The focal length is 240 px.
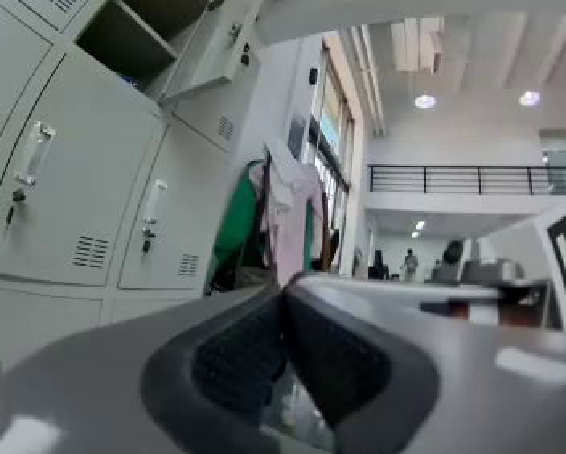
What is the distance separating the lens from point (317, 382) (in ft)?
0.32

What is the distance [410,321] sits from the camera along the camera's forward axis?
0.243 feet

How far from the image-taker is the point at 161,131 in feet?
1.73

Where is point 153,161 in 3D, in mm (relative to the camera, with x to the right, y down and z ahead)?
(-316, -147, 528)

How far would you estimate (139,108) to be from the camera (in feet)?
1.52

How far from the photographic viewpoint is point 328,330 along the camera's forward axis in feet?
0.28

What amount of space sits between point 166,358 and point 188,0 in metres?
0.89

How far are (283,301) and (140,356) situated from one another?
65 mm

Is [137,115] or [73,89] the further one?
[137,115]

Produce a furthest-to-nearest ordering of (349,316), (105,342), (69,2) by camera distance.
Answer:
(69,2)
(349,316)
(105,342)

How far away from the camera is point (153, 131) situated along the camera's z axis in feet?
1.67

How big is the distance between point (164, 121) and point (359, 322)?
62.3 centimetres

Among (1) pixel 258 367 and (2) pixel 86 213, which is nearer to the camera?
(1) pixel 258 367

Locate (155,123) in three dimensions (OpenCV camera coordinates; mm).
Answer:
(-314, -241, 506)

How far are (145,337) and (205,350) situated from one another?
0.057ft

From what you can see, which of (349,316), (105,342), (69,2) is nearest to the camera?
(105,342)

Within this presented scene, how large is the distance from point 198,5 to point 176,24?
133mm

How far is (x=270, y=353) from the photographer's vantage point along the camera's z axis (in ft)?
0.36

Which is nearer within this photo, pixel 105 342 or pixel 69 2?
pixel 105 342

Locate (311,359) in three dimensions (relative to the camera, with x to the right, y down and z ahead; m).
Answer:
(0.012, 0.055, 0.099)

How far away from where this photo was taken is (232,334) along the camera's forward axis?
80 mm

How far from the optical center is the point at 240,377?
8.6 cm
